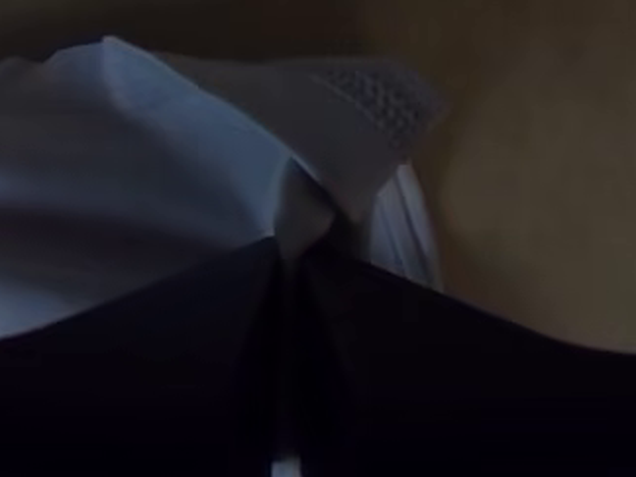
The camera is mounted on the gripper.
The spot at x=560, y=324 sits 19 cm from the camera.
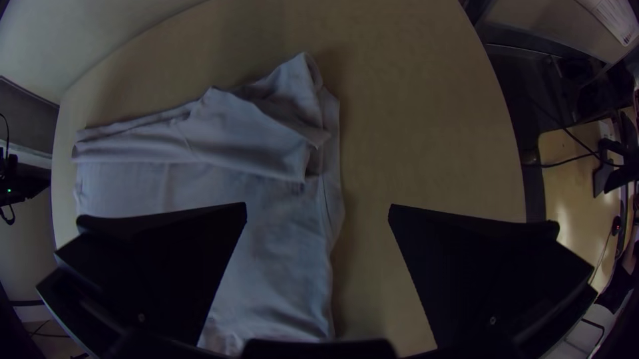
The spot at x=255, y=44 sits 31 cm from the camera.
